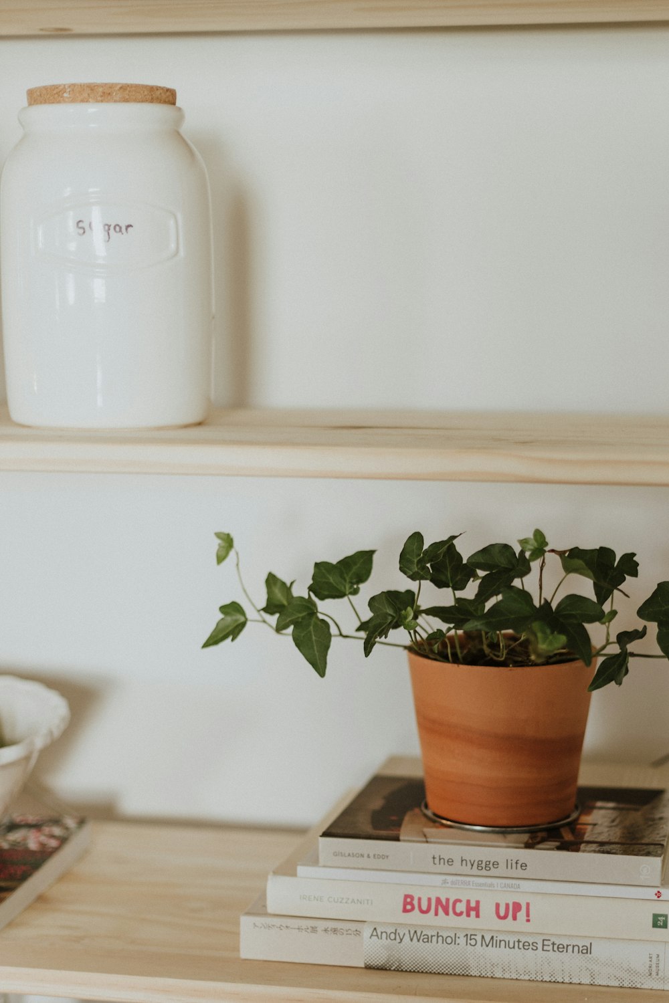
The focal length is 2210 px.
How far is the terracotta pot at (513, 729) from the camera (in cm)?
154.3
